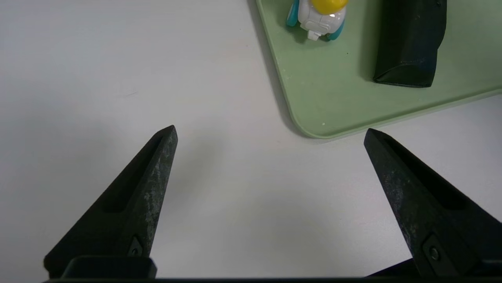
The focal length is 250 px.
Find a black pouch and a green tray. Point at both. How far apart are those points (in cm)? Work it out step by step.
Black pouch: at (413, 18), depth ≈ 24.9 cm
Green tray: at (339, 103), depth ≈ 26.9 cm
Offset across the image ≈ 10.7 cm
Depth offset = 26.9 − 24.9 = 2.0 cm
Total distance = √(offset across the image² + depth offset²) = √(10.7² + 2.0²) = 10.9 cm
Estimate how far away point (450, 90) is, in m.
0.293
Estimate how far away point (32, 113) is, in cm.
22.7
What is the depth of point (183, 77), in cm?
25.2
